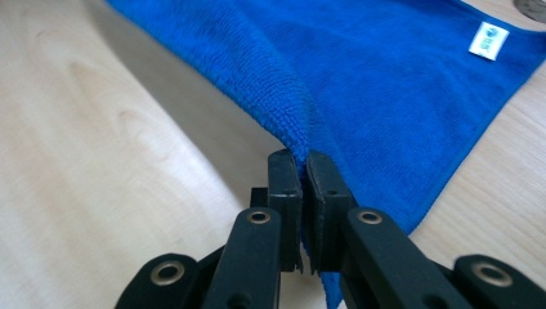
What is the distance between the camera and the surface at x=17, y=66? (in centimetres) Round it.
That's 18 cm.

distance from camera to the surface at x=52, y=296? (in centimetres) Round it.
Close to 12 cm.

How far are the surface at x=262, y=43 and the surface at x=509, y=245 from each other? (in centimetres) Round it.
It's about 18 cm.

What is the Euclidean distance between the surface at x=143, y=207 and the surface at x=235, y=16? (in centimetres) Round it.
Best guess: 11 cm.

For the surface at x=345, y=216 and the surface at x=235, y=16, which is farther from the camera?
The farther one is the surface at x=235, y=16.

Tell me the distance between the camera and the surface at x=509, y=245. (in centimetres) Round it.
I'd say 16 cm.

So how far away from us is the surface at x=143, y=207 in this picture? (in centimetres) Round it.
14 cm.

